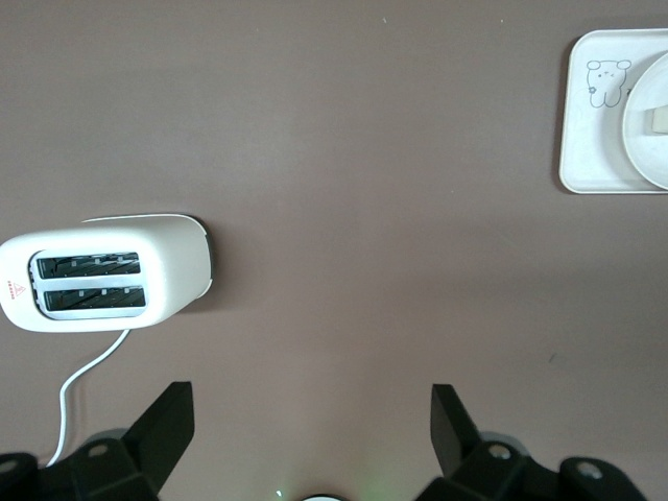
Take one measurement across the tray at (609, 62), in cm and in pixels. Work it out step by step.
Physical size: about 22.2 cm
Opposite edges: (613, 30), (613, 192)
Apparent size = 192 - 30 = 162 px
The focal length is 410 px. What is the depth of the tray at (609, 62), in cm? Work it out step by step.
Distance from the camera = focal length * physical size / apparent size = 410 * 22.2 / 162 = 56.2 cm
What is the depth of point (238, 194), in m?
0.619
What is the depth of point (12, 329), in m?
0.672
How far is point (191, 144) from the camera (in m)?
0.608
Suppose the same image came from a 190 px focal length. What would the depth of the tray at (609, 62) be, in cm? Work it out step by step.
Distance from the camera = focal length * physical size / apparent size = 190 * 22.2 / 162 = 26.0 cm
